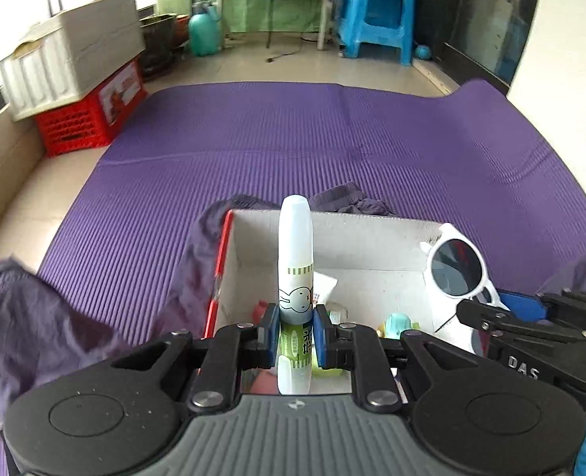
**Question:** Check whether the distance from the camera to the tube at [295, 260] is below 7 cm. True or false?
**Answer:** False.

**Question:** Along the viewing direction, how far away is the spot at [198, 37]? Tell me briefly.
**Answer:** Estimated at 108.1 cm.

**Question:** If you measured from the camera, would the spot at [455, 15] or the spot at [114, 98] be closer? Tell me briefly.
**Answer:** the spot at [114, 98]

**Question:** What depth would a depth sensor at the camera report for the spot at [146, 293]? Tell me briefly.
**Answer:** Maybe 38.8 cm.

